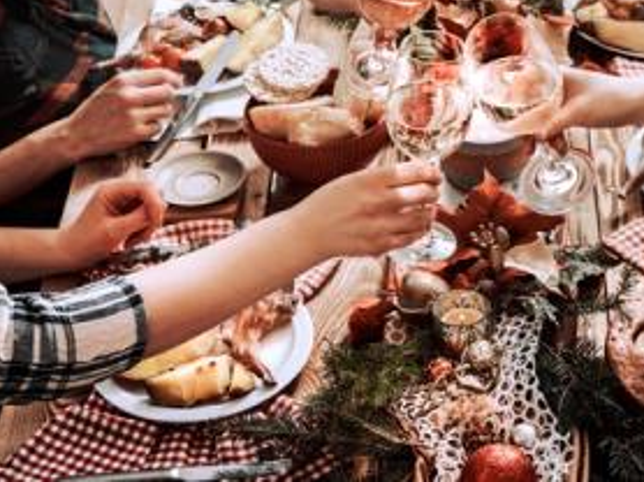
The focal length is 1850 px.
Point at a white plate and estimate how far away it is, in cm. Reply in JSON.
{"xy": [274, 355], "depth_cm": 228.5}
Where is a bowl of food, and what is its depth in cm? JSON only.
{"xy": [309, 130], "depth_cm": 247.4}
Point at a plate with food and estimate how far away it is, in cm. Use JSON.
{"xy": [218, 367], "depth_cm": 224.7}
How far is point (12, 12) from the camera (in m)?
2.897
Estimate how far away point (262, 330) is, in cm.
230.6
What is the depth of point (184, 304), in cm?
218.4
